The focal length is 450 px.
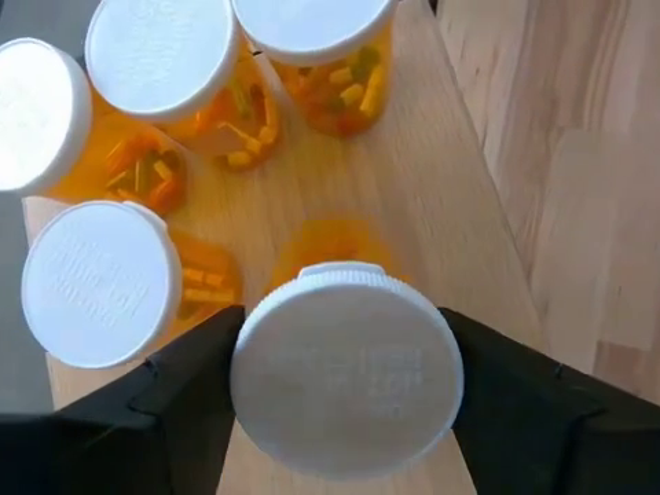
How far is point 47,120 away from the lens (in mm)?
111

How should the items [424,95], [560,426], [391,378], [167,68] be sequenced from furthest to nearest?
[424,95]
[167,68]
[391,378]
[560,426]

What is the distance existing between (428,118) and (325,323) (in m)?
0.107

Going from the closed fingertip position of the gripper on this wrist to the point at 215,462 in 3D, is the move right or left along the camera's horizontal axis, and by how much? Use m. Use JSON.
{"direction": "left", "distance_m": 0.025}

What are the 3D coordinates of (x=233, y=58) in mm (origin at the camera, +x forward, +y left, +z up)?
(107, 24, 46)

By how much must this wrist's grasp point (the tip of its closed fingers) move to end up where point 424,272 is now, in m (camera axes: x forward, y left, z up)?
(0.049, -0.029, 0.011)

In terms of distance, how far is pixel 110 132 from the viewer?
138 millimetres

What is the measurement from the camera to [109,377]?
0.170 meters

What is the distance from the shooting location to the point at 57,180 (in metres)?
0.116

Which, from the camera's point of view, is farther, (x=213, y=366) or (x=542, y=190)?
(x=542, y=190)

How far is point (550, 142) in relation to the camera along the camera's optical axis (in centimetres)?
29.9

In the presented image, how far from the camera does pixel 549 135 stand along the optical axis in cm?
30.0

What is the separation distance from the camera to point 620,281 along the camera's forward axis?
0.933ft

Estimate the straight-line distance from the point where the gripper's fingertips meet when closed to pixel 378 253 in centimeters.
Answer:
5.7

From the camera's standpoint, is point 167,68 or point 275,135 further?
point 275,135

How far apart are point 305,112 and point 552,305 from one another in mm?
216

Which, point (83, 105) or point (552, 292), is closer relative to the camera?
point (83, 105)

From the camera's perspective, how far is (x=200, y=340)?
8.1 centimetres

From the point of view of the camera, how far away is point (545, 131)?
30.1 cm

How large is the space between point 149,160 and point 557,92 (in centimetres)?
26.8

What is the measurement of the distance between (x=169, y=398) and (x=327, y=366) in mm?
31

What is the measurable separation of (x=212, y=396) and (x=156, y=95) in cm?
7.4

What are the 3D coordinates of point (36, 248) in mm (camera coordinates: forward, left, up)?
(110, 76, 0)

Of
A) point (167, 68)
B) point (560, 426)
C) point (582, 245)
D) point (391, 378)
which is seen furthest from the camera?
point (582, 245)

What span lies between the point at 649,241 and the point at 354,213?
8.79 inches

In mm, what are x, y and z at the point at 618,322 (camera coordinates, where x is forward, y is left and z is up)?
(282, -177, -46)

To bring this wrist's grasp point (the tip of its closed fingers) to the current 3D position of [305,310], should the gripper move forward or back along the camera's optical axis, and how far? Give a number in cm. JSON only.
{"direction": "back", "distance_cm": 2.9}
